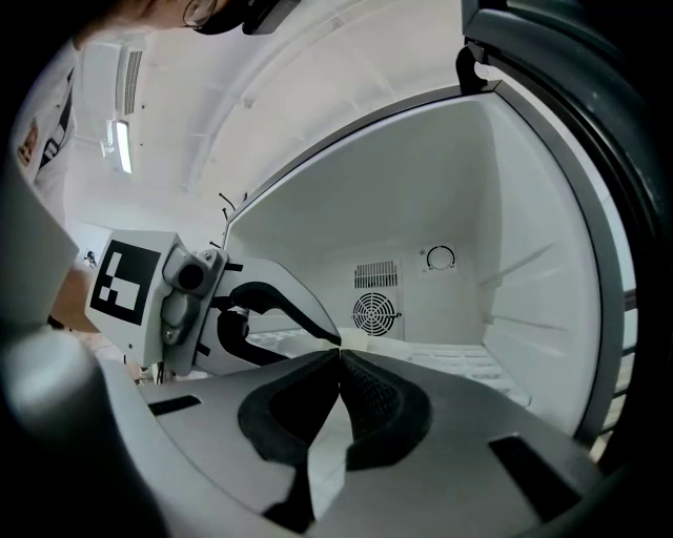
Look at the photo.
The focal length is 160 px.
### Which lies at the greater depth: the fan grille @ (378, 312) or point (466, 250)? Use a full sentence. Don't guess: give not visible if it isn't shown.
Comparing the fan grille @ (378, 312) with point (466, 250), the object at greater depth is the fan grille @ (378, 312).

